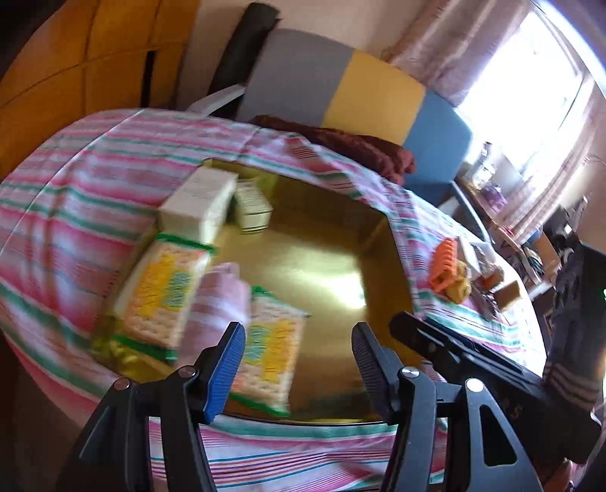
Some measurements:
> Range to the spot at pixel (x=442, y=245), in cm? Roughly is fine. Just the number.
37
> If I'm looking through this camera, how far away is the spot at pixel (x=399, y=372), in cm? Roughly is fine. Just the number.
7
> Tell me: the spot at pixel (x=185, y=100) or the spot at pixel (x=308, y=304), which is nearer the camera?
spot at pixel (x=308, y=304)
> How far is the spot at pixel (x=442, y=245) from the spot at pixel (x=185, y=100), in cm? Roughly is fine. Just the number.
147
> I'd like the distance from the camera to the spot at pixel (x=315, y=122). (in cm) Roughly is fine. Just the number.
88
